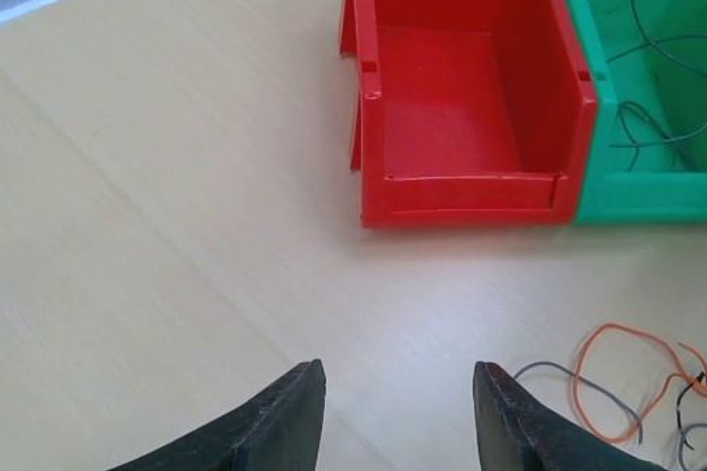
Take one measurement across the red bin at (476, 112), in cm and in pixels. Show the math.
Physical size: about 11.9 cm
Opposite edges: (359, 98), (596, 98)
Apparent size = 596 - 359 = 237 px
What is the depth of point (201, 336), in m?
0.273
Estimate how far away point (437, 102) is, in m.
0.354
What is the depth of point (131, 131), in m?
0.308
